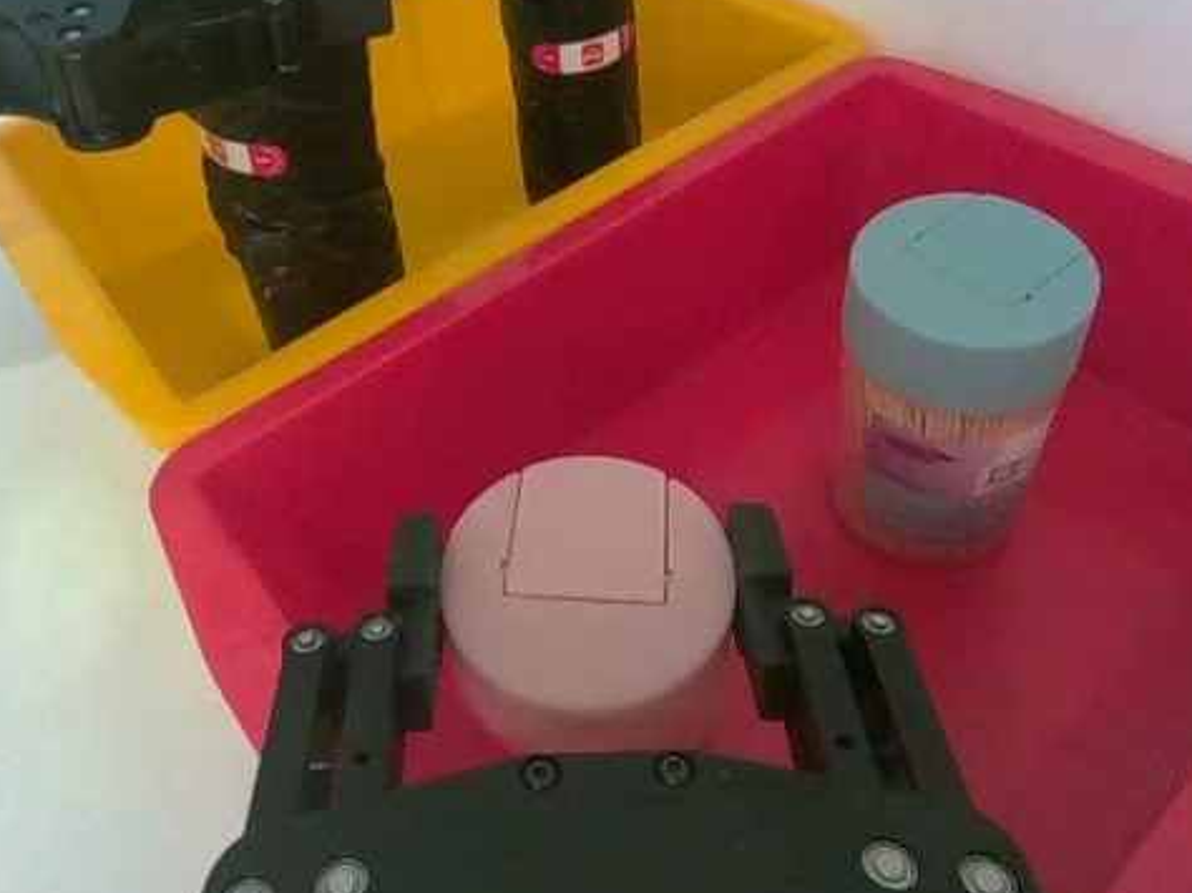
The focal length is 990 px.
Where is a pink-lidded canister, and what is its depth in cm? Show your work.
Location: (582, 604)
Endpoints: (441, 602), (735, 602)
Apparent size = 735 - 441 = 294 px
True size ≈ 4.7 cm
Depth = focal length · true size / apparent size = 990 · 4.7 / 294 = 15.8 cm
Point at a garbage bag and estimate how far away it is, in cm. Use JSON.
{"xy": [280, 152], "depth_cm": 25.5}
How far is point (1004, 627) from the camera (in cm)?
22.9
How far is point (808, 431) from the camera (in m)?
0.277
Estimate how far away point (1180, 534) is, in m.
0.239
